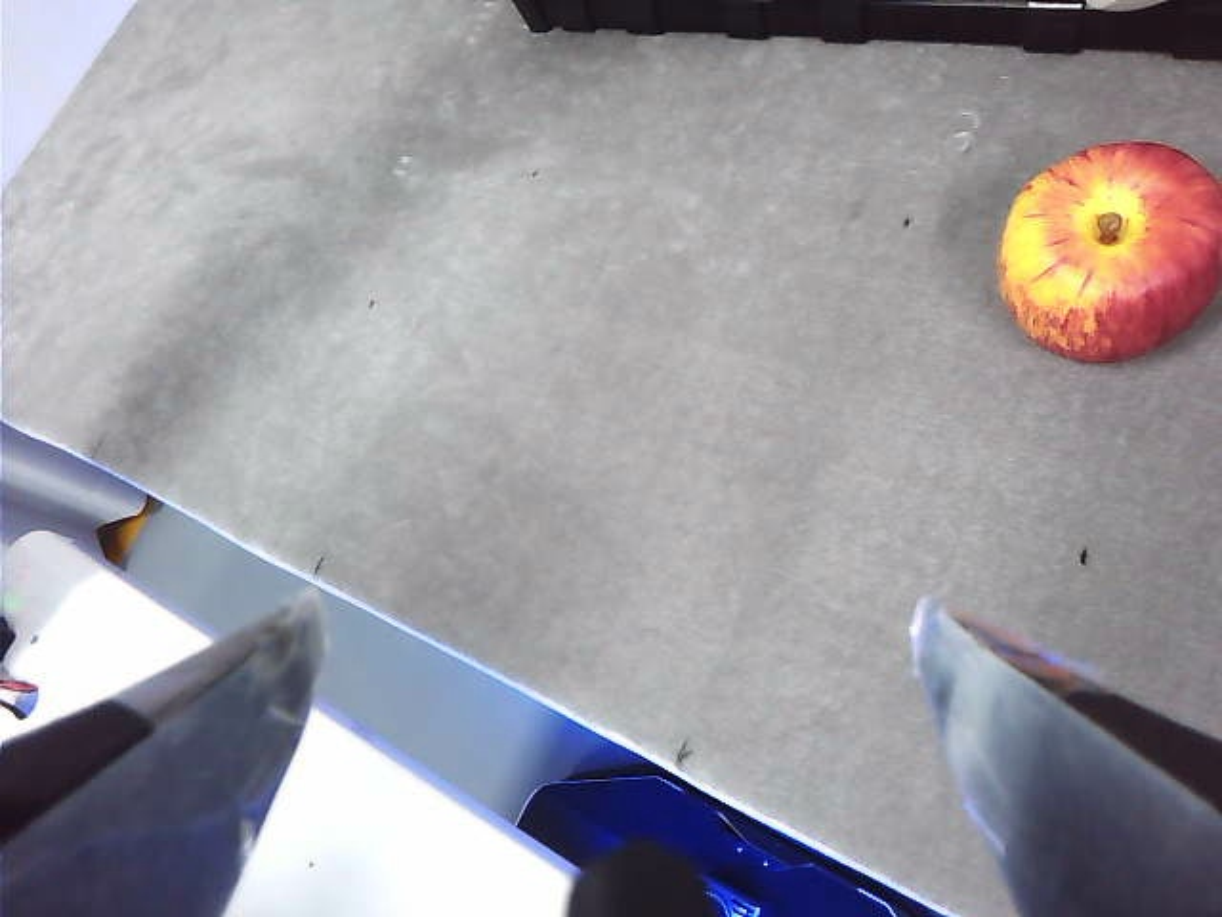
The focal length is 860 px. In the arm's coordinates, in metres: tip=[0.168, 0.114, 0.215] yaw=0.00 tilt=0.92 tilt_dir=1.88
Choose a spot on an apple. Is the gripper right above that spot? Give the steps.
Apple: at (1110, 258)
Spot straight below the gripper: (836, 793)
Error right in the picture ~ 0.114 m
Error up in the picture ~ 0.151 m
Picture right, in the arm's axes = (cos(yaw), sin(yaw)) = (cos(0.00), sin(0.00)) = (1.000, 0.000)
Picture up, in the arm's axes = (-sin(yaw), cos(yaw)) = (0.000, 1.000)
Move = error right * picture right + error up * picture up = 0.114 * (1.000, 0.000) + 0.151 * (0.000, 1.000) = (0.114, 0.151) m
New position = tip + move = (0.168, 0.114) + (0.114, 0.151) = (0.282, 0.265) m
Length of the move = sqrt(0.114**2 + 0.151**2) = 0.189 m
Lined up (within 0.02 m)? 0.189 >= 0.02, so no
